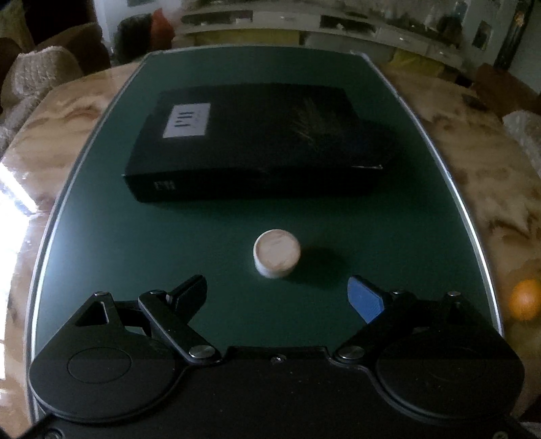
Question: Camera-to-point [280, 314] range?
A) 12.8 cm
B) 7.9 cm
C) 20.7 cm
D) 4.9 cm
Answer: C

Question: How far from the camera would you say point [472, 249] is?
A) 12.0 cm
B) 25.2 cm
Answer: B

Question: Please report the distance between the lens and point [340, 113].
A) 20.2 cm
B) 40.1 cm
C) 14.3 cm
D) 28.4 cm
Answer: D

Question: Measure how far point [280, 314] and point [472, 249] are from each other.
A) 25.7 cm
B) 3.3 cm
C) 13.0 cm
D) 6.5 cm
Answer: A

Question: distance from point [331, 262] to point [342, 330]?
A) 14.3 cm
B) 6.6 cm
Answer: B

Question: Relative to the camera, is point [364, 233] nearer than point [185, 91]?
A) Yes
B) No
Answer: A

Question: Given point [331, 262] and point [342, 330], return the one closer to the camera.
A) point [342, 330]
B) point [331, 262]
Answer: A

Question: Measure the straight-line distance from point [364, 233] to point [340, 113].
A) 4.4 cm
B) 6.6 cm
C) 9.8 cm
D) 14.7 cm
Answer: D

